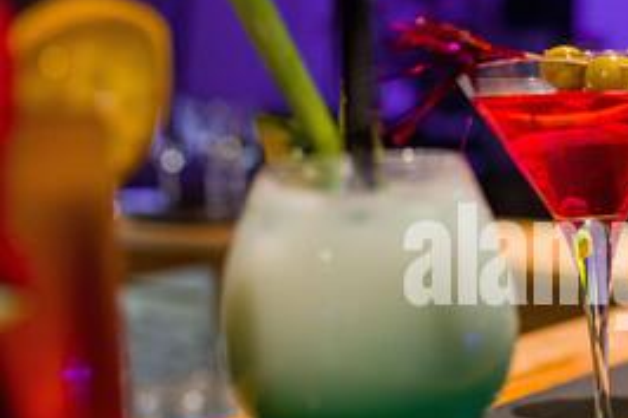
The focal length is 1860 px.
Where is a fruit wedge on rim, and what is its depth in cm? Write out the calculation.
Location: (95, 67)
Opposite edges: (36, 3), (154, 131)
Apparent span = √((154 − 36)² + (131 − 3)²) = 174 px
Actual span ≈ 6.0 cm
Distance = focal length × actual span ÷ apparent span = 1860 × 6.0 ÷ 174 = 64.1 cm
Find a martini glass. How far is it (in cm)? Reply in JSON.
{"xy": [589, 204], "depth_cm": 92.4}
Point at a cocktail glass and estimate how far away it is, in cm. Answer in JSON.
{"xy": [364, 355], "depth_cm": 70.9}
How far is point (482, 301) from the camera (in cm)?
73.7
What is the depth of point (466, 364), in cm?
72.7
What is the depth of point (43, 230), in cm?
61.9
